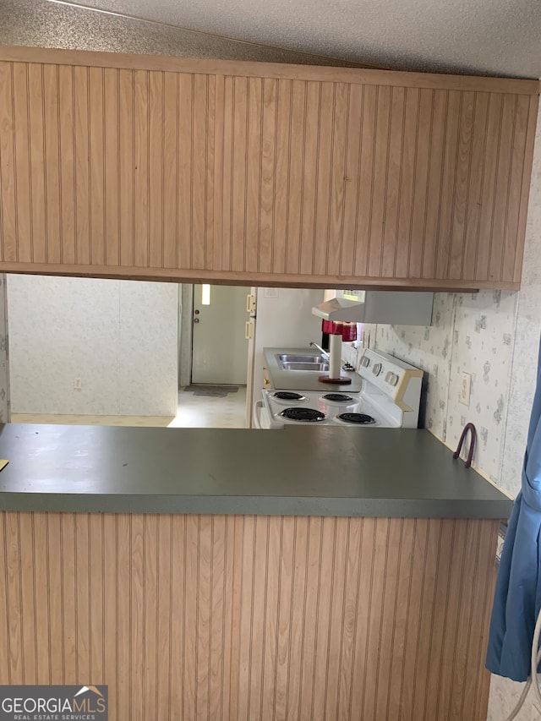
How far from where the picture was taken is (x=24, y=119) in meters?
1.62

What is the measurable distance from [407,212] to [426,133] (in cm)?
23

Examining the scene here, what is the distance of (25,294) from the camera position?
5.66 metres

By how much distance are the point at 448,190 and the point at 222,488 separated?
3.59 feet

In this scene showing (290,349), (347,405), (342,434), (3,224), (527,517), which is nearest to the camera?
(527,517)

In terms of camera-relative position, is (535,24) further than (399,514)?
No

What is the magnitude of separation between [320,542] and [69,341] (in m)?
4.60

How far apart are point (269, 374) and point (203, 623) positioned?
2021 mm

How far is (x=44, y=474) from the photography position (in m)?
1.75

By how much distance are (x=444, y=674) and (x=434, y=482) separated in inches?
23.7

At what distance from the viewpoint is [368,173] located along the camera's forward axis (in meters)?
1.70

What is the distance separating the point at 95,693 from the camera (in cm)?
178

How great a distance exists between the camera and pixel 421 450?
211 centimetres

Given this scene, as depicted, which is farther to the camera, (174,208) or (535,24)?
(174,208)

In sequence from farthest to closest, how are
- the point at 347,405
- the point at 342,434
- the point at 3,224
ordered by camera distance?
the point at 347,405, the point at 342,434, the point at 3,224

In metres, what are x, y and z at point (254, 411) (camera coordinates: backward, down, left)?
(-3.72, 0.32, 0.10)

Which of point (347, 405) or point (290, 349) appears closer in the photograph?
point (347, 405)

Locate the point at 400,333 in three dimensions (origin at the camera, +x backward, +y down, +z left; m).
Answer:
(-2.76, -0.13, -0.61)

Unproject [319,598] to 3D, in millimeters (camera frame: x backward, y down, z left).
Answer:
(-1755, 716, -147)

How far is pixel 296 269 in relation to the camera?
1723 millimetres

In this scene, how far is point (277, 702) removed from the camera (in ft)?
5.94

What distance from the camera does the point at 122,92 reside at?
5.34 feet

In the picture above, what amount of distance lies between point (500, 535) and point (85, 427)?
1539 mm
